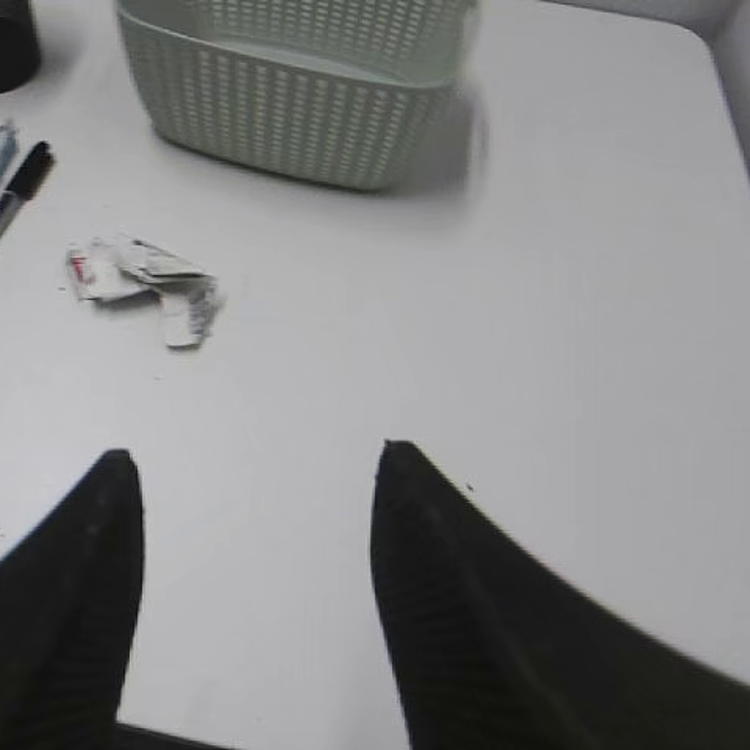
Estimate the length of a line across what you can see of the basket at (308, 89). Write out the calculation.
Actual size ≈ 18.5 cm
Edge pixels: (139, 94), (452, 94)
Size in pixels = 452 - 139 = 313 px
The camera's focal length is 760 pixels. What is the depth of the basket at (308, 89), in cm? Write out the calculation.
Distance from the camera = focal length × actual size / size in pixels = 760 × 18.5 / 313 = 44.9 cm
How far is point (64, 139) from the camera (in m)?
0.495
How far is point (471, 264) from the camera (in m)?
0.462
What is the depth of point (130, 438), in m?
0.379
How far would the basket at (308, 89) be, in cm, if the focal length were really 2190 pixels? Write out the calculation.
Distance from the camera = focal length × actual size / size in pixels = 2190 × 18.5 / 313 = 129.4 cm
